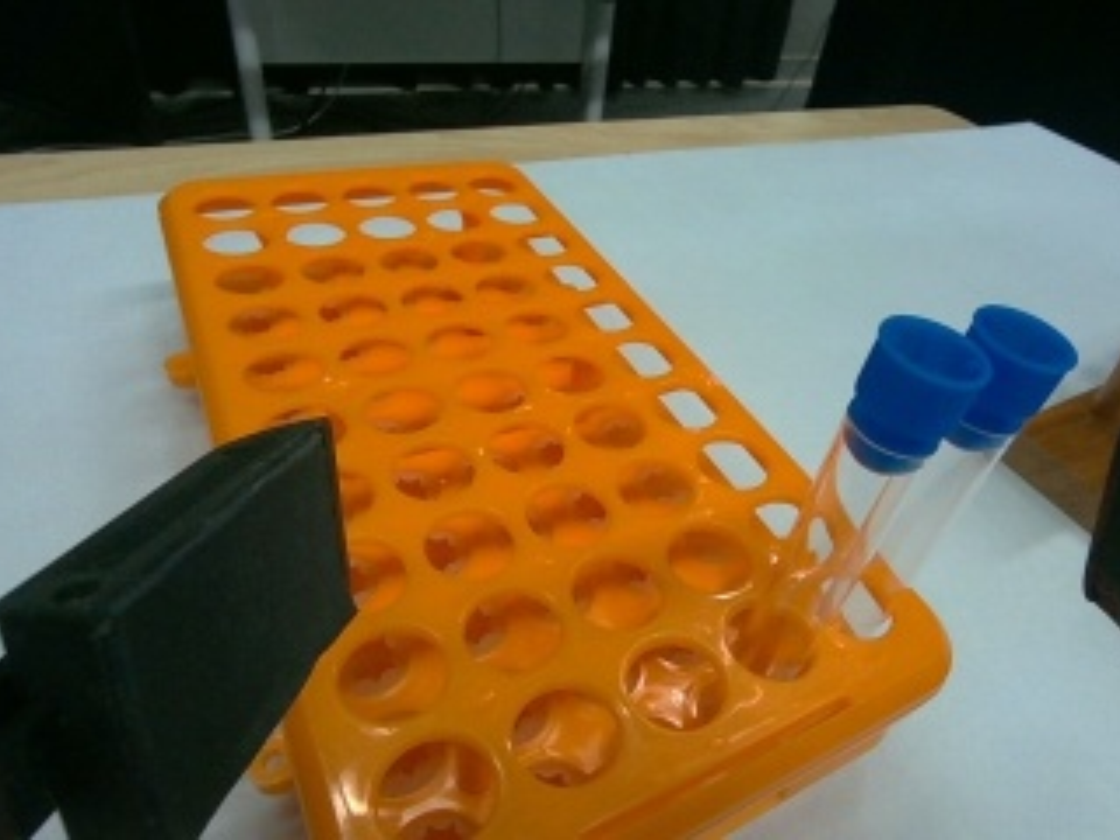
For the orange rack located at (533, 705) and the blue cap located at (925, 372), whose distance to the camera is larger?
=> orange rack
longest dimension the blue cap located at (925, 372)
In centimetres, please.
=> 2
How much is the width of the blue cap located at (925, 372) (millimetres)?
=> 15
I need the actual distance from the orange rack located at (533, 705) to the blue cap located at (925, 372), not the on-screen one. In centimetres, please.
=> 9
